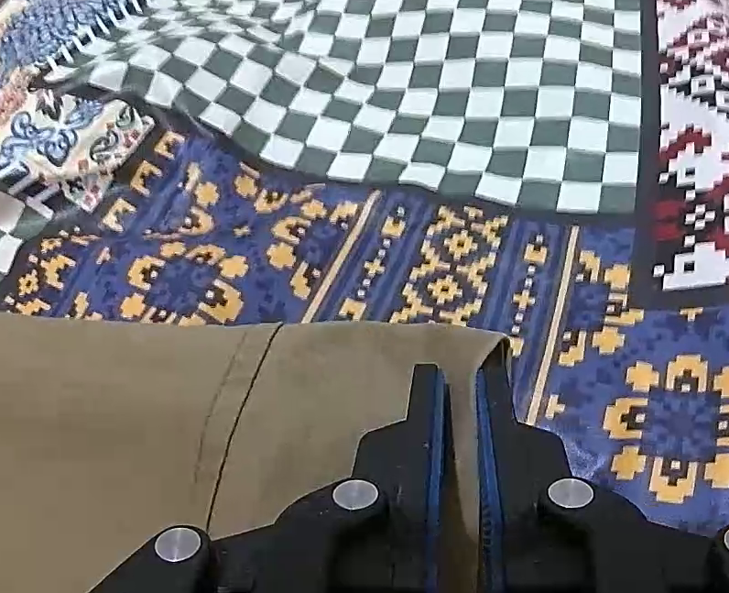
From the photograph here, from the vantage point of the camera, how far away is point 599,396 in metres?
0.14

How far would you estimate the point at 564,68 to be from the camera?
21.0cm

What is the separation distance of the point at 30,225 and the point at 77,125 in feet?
0.15

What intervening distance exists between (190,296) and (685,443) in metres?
0.14

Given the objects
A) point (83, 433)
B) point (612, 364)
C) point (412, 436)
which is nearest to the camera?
point (412, 436)

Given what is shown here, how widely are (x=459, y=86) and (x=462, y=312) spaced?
107mm

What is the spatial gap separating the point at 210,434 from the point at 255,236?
0.09 metres

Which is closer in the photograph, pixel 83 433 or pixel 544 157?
pixel 83 433

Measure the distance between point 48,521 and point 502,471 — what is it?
0.10 meters

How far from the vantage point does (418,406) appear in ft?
0.33

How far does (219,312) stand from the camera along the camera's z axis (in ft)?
0.55

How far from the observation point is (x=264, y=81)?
9.25 inches

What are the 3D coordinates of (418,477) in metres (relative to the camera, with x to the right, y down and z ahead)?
(0.008, 0.028, 0.084)

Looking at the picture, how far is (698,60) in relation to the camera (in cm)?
18.8

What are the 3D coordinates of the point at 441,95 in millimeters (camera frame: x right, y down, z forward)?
(31, -83, 224)

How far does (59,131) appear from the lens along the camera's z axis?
0.661ft

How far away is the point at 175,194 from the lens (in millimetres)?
205

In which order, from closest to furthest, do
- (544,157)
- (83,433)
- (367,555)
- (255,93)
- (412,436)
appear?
(367,555), (412,436), (83,433), (544,157), (255,93)

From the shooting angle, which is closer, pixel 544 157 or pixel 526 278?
pixel 526 278

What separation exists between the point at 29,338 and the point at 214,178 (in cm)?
9.7

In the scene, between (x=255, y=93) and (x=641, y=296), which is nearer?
(x=641, y=296)

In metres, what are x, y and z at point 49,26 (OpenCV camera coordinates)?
(-0.186, -0.145, 0.259)

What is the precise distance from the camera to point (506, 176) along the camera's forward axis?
197 mm
